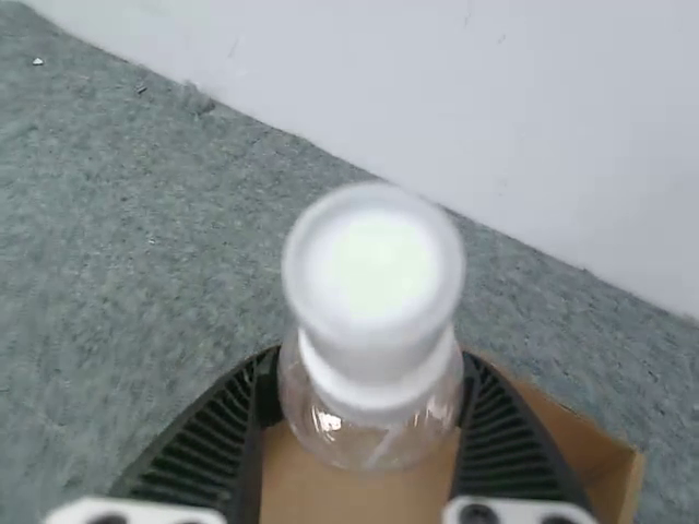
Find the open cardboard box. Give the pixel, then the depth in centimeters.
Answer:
(595, 464), 23.5 centimeters

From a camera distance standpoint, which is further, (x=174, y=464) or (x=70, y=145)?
(x=70, y=145)

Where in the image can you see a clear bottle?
(371, 419)

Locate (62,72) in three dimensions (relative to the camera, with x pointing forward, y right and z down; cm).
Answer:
(45.5, -27.4, -17.6)

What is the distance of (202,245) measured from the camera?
33.3cm

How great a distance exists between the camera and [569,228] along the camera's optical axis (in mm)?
338

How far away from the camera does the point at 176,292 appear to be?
1.009 ft

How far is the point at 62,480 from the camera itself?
23.4 centimetres

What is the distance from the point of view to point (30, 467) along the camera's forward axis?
23.6 cm

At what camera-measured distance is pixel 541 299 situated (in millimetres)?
332

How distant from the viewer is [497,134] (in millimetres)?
321

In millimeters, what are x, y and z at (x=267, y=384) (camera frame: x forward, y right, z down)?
(107, -20, 26)

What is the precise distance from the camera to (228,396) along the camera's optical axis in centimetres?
9.9

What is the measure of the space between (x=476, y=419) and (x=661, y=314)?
0.960ft

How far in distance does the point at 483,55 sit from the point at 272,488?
0.870 ft

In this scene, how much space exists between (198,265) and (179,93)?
20.9 cm

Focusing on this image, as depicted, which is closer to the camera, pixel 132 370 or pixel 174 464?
pixel 174 464

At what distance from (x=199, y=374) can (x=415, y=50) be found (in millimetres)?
237

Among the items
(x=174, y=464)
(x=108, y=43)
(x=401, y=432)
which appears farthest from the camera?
(x=108, y=43)
